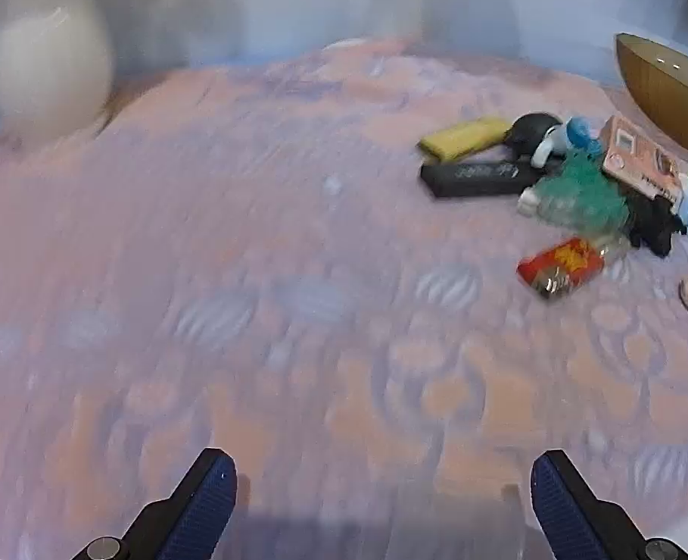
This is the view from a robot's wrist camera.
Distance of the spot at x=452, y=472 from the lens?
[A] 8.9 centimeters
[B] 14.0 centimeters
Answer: [B] 14.0 centimeters
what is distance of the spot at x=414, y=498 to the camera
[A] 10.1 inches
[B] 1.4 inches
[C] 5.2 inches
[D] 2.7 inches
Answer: [C] 5.2 inches
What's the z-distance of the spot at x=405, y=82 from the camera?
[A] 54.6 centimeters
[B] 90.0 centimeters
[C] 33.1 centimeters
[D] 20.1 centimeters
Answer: [C] 33.1 centimeters
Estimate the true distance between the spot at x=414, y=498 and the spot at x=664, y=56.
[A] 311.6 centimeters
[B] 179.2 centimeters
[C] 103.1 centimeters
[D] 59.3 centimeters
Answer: [D] 59.3 centimeters
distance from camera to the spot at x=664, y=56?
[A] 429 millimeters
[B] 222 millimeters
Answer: [A] 429 millimeters
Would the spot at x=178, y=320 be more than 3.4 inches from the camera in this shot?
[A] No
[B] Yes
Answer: [B] Yes
